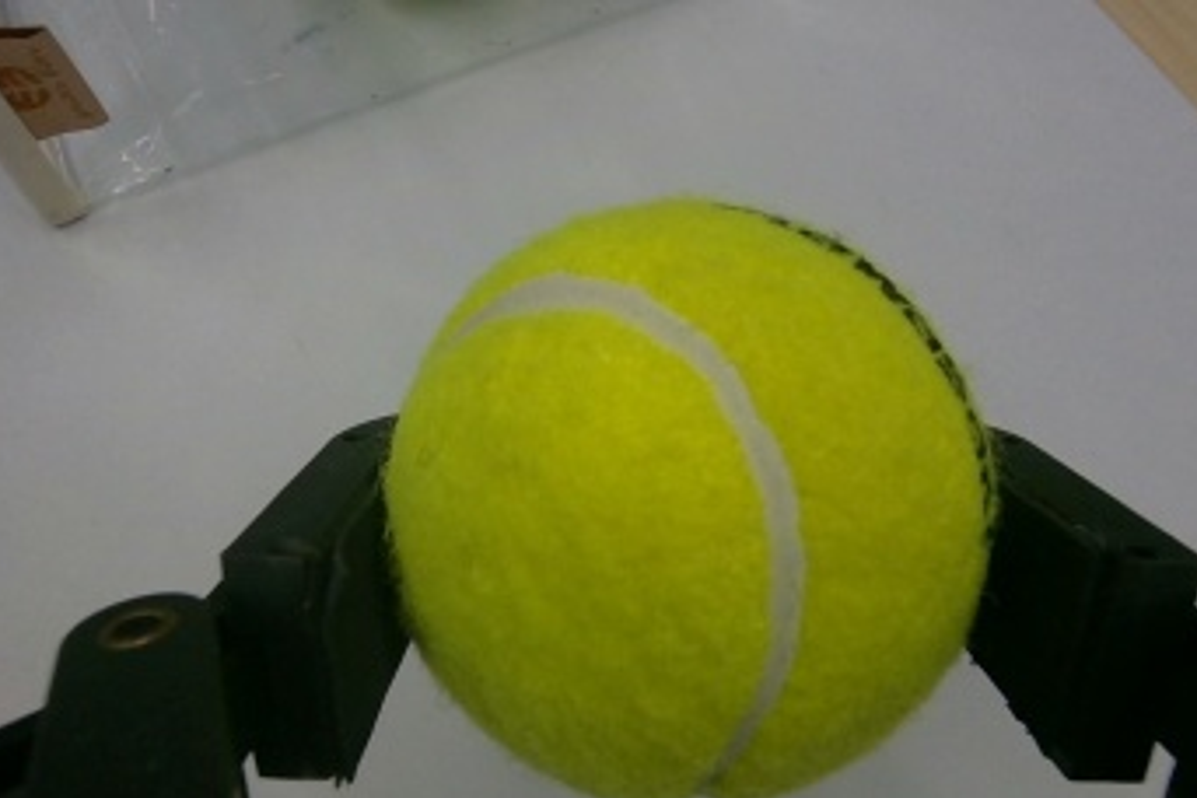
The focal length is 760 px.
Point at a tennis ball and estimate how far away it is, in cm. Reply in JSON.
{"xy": [687, 481], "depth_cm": 6.2}
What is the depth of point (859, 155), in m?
0.244
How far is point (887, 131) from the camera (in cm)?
24.8
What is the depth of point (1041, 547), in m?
0.076
